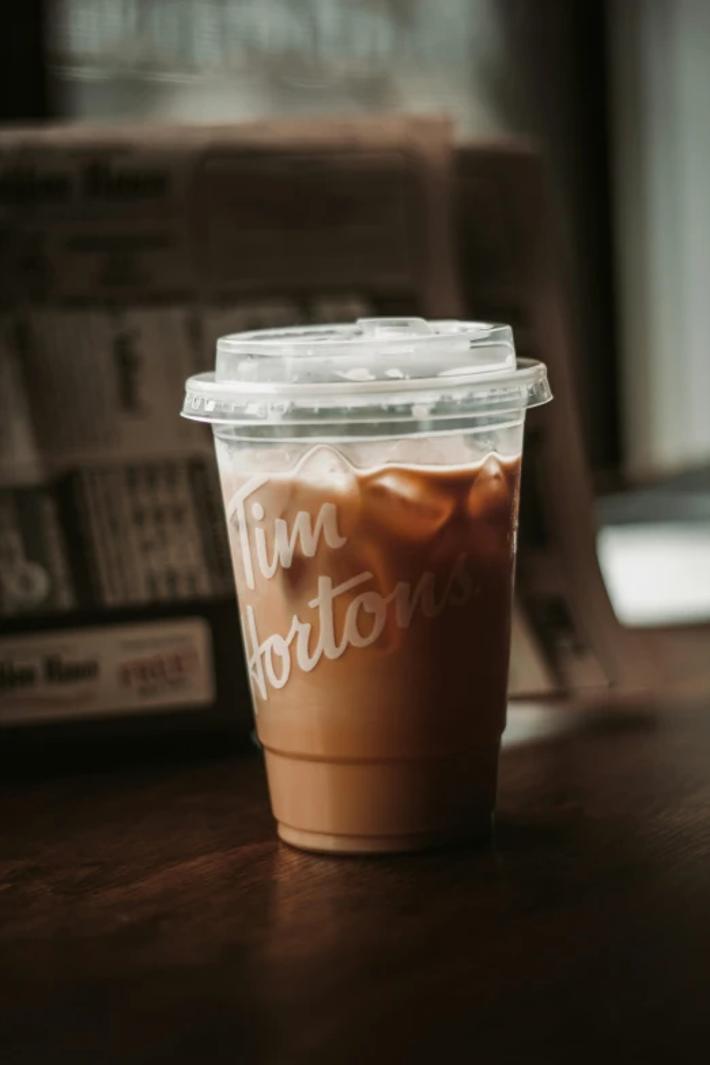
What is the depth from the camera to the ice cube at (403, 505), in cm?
54.9
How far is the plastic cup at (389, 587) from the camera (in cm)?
56.1
